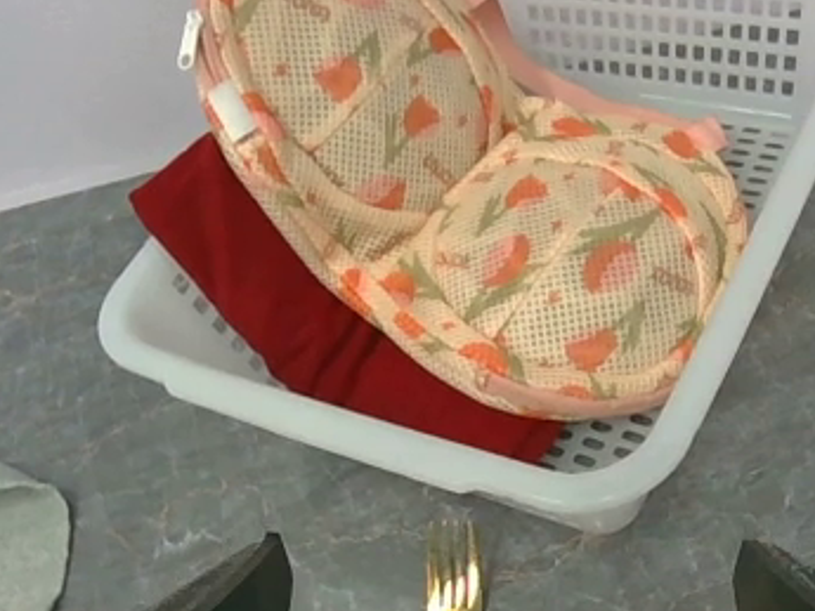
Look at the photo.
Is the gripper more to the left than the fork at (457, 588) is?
no
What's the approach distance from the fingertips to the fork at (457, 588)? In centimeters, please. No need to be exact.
13
